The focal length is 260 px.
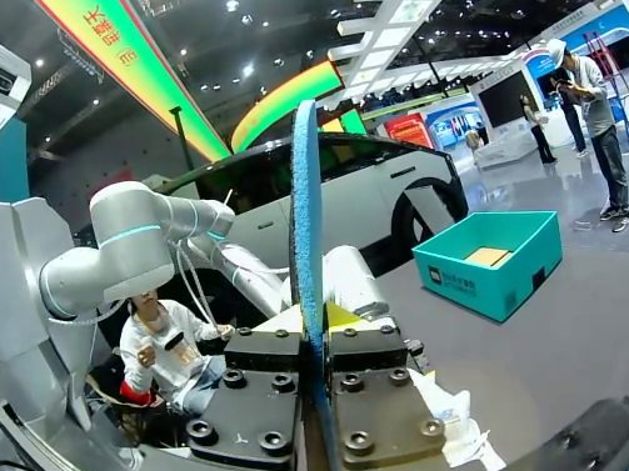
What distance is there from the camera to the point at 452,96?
21.189 feet

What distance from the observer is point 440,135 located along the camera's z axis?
20.957ft

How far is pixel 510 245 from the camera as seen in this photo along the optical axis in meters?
0.665

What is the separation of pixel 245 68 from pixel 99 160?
178.82 inches

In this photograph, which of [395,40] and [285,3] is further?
[395,40]

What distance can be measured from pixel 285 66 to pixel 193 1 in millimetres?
3161

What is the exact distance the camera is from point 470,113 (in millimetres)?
6138

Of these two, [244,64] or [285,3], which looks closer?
[285,3]

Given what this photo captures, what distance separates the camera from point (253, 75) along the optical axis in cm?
581.8

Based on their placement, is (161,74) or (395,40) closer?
(161,74)

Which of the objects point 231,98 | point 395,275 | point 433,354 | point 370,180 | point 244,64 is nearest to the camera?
point 433,354

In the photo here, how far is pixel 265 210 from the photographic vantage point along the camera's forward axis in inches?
104.73

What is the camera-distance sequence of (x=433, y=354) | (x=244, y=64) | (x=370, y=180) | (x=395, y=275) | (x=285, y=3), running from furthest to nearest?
(x=244, y=64), (x=285, y=3), (x=370, y=180), (x=395, y=275), (x=433, y=354)

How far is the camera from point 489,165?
530.6 cm

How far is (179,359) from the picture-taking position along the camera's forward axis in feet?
3.758

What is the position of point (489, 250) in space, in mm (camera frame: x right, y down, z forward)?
(597, 66, 766)

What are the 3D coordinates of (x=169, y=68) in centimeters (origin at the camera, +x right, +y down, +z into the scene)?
(-311.1, -344.5, 415.5)

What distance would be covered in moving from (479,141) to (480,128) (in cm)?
55.9

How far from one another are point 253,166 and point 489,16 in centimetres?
898.0

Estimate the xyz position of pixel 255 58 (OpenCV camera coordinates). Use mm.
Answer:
(-1475, -4328, 5351)

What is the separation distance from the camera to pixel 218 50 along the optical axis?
473.5 centimetres

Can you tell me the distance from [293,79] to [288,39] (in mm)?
1082

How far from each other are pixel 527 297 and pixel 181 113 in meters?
6.809
